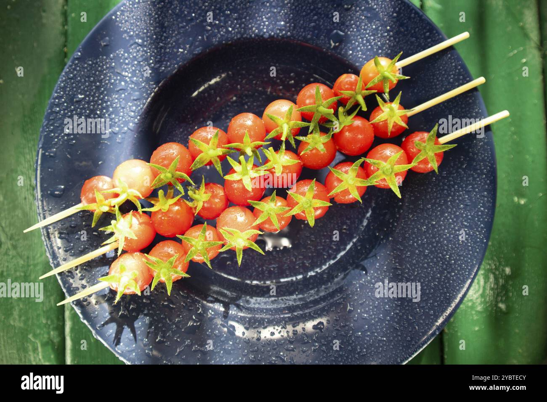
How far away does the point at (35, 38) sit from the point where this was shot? Around 392mm.
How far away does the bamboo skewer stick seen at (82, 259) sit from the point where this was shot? Around 329mm.
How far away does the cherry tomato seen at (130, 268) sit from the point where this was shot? Around 324mm.
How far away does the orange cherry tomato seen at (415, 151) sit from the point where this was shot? Around 334mm.
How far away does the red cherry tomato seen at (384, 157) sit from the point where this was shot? Around 330mm.
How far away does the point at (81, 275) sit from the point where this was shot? Around 342mm.
